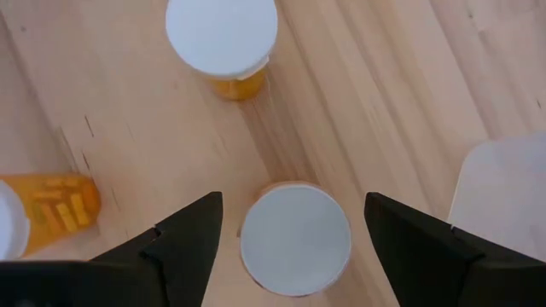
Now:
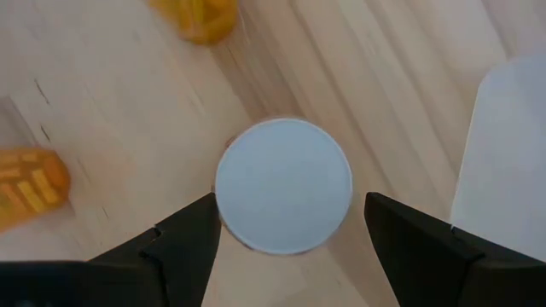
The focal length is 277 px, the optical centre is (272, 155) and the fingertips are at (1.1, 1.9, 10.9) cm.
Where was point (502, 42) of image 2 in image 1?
[486, 124]
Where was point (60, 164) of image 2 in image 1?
[95, 190]
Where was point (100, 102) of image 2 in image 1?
[138, 140]
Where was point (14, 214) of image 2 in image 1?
[50, 232]
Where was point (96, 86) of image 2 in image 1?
[137, 126]
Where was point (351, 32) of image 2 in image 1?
[358, 103]
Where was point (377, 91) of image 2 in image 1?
[376, 153]
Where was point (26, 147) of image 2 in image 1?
[69, 174]
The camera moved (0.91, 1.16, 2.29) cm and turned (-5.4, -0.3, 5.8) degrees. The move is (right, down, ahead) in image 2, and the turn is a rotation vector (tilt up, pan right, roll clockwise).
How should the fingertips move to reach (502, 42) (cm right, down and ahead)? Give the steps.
Same point in image 1: (486, 124)
Lens distortion: small
With the camera's turn undone = (486, 124) rotated by (5.4, 0.3, -5.8) degrees = (487, 75)
Parallax in y = 75 - 42 = 33 px
Pixels from centre = 75 - 155 = -80 px
Depth = (focal length * move down - pixels from centre * move ahead) / parallax = (277 * 1.16 - (-80) * 2.29) / 33 = (321.32 - (-183.2)) / 33 = 504.52 / 33 = 15.3 cm
Right of the camera ~ 12.9 cm
Down from the camera ~ -6.3 cm
From the fingertips = (right, down, depth) - fingertips = (12.9, -6.3, 15.3) - (1.1, 1.9, 10.9) = (11.8, -8.2, 4.4) cm
Would the fingertips close on that exact spot? no
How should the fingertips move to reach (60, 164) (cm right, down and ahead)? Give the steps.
Same point in image 1: (95, 190)
Lens distortion: small
With the camera's turn undone = (95, 190) rotated by (5.4, 0.3, -5.8) degrees = (102, 181)
Parallax in x = 102 - 60 = 42 px
Pixels from centre = 102 - 272 = -170 px
Depth = (focal length * move right - pixels from centre * move ahead) / parallax = (277 * 0.91 - (-170) * 2.29) / 42 = (252.07 - (-389.3)) / 42 = 641.37 / 42 = 15.3 cm
Right of the camera ~ -11.9 cm
Down from the camera ~ 0.5 cm
From the fingertips = (right, down, depth) - fingertips = (-11.9, 0.5, 15.3) - (1.1, 1.9, 10.9) = (-13.0, -1.4, 4.4) cm
Would the fingertips close on that exact spot? no
